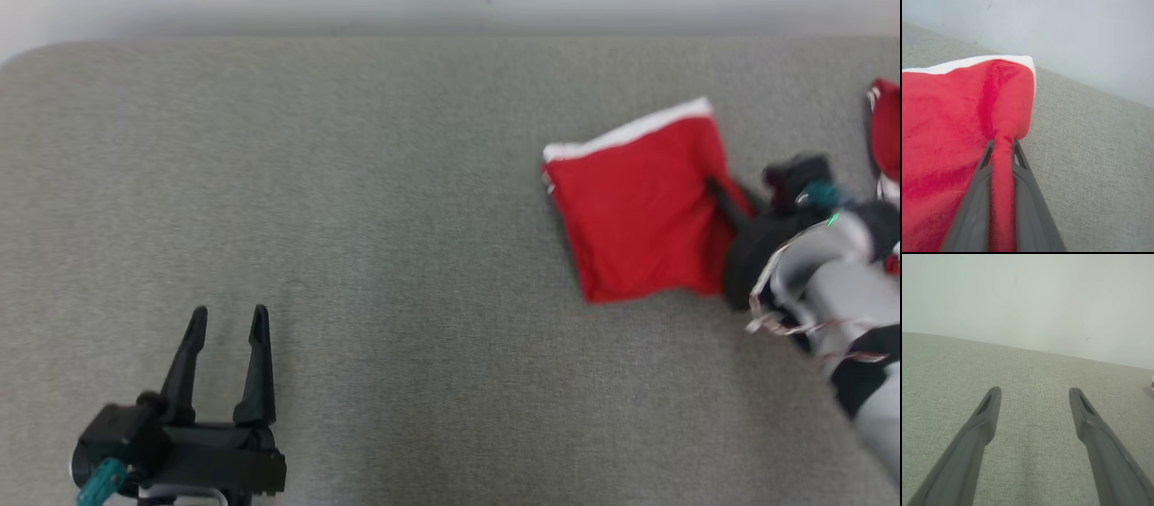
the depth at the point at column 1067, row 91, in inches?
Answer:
~11.5 inches.
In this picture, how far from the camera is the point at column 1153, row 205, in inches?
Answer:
~8.2 inches.
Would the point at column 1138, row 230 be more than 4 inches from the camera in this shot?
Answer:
Yep.
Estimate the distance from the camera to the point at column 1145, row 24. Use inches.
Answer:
~13.6 inches.
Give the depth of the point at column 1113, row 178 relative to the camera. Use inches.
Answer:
~8.2 inches.
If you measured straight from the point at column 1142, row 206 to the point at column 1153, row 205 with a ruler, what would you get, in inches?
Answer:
~0.7 inches.
